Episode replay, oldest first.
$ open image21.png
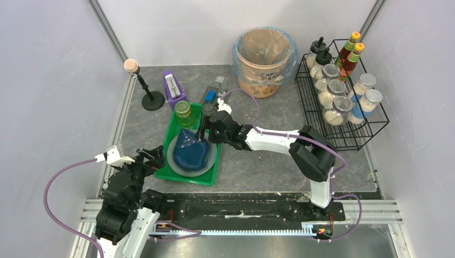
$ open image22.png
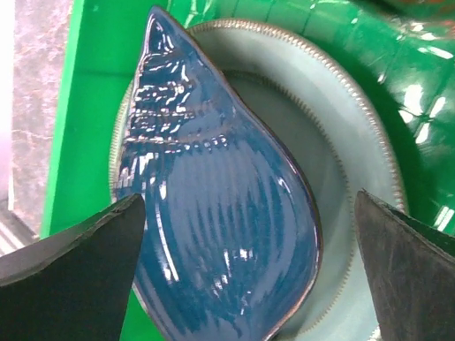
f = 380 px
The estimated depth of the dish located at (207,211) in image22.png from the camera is 203 mm.
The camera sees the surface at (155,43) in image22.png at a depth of 207 mm.
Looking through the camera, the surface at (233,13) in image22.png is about 228 mm away.
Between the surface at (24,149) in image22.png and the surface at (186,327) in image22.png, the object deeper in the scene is the surface at (24,149) in image22.png.
